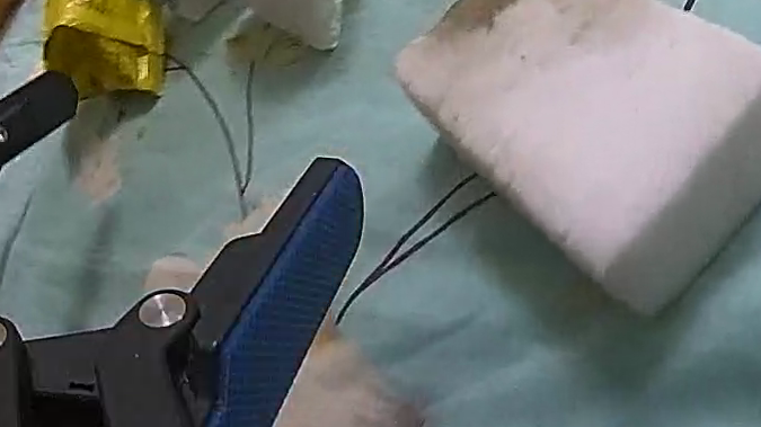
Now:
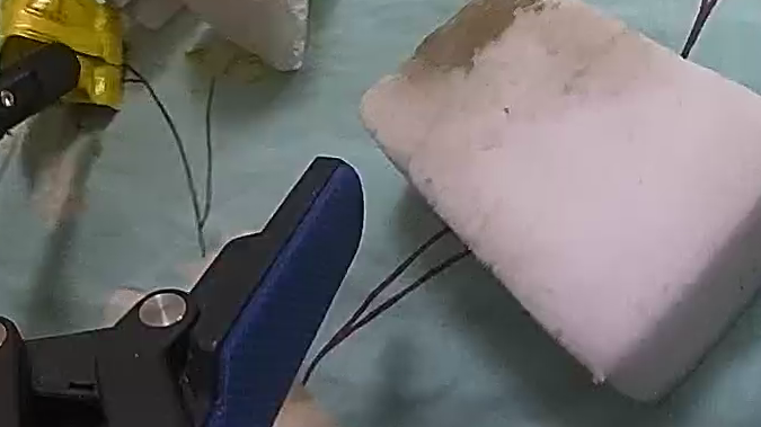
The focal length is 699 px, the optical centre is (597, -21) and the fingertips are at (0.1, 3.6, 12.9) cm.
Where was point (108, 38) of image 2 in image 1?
[151, 30]
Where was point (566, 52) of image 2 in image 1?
[575, 8]
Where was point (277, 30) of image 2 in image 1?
[316, 11]
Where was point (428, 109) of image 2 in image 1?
[454, 62]
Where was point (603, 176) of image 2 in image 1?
[605, 106]
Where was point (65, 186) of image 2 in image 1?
[107, 168]
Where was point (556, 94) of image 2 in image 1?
[566, 43]
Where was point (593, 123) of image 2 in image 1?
[598, 65]
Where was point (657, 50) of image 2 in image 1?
[654, 3]
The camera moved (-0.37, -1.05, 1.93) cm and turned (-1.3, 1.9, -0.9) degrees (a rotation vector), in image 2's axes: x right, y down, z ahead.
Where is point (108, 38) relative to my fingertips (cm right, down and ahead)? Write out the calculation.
Match in image 1: (151, 30)
Lens distortion: too large to triangulate
Estimated depth: about 22.0 cm
Right of the camera: about -18.9 cm
Down from the camera: about 2.3 cm
Offset = (right, down, depth) - fingertips = (-18.9, 2.3, 22.0) - (0.1, 3.6, 12.9) = (-19.0, -1.3, 9.1) cm
Between the fingers? no
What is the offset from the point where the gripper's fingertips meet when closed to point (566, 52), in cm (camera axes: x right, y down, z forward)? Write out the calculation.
Match in image 1: (575, 8)
Lens distortion: small
Corrected for the turn = (575, 8) rotated by (1.3, -1.9, 0.9) degrees = (551, -8)
Shift in y = -8 - 52 = -60 px
Pixels from centre = -8 - (-21) = 13 px
Depth = (focal length * move down - pixels from centre * move ahead) / shift = (699 * (-1.05) - 13 * 1.93) / (-60) = (-733.95 - 25.09) / (-60) = -759.04 / (-60) = 12.7 cm
Right of the camera = (x - centre x) * depth / focal length = (566 - 597) * 12.7 / 699 = -0.6 cm
Down from the camera = (y - centre y) * depth / focal length = (52 - (-21)) * 12.7 / 699 = 1.3 cm
Offset = (right, down, depth) - fingertips = (-0.6, 1.3, 12.7) - (0.1, 3.6, 12.9) = (-0.7, -2.3, -0.2) cm
Between the fingers? no
